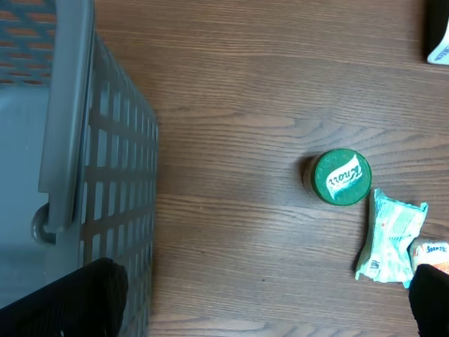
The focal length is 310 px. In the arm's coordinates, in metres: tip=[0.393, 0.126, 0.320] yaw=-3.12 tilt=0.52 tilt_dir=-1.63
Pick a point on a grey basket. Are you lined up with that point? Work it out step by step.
Grey basket: at (61, 125)
Spot straight below the gripper: (253, 208)
Offset right in the image: about -0.097 m
Offset up in the image: about 0.057 m
Image right, in the arm's axes = (cos(yaw), sin(yaw)) = (cos(-3.12), sin(-3.12)) = (-1.000, -0.022)
Image up, in the arm's axes = (-sin(yaw), cos(yaw)) = (0.022, -1.000)
Move = offset right * image right + offset up * image up = -0.097 * (-1.000, -0.022) + 0.057 * (0.022, -1.000) = (0.098, -0.055) m
Goal = tip + move = (0.393, 0.126) + (0.098, -0.055) = (0.491, 0.071) m
Distance to move = sqrt(0.098^2 + (-0.055)^2) = 0.112 m
Lined up (within 0.02 m)? 0.112 >= 0.02, so no
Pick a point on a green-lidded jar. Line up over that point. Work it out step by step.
Green-lidded jar: at (337, 174)
Spot straight below the gripper: (253, 208)
Offset right in the image: about 0.092 m
Offset up in the image: about 0.043 m
Image right, in the arm's axes = (cos(yaw), sin(yaw)) = (cos(-3.12), sin(-3.12)) = (-1.000, -0.022)
Image up, in the arm's axes = (-sin(yaw), cos(yaw)) = (0.022, -1.000)
Move = offset right * image right + offset up * image up = 0.092 * (-1.000, -0.022) + 0.043 * (0.022, -1.000) = (-0.091, -0.045) m
Goal = tip + move = (0.393, 0.126) + (-0.091, -0.045) = (0.302, 0.081) m
Distance to move = sqrt((-0.091)^2 + (-0.045)^2) = 0.102 m
Lined up before the move (within 0.02 m)? 0.102 >= 0.02, so no
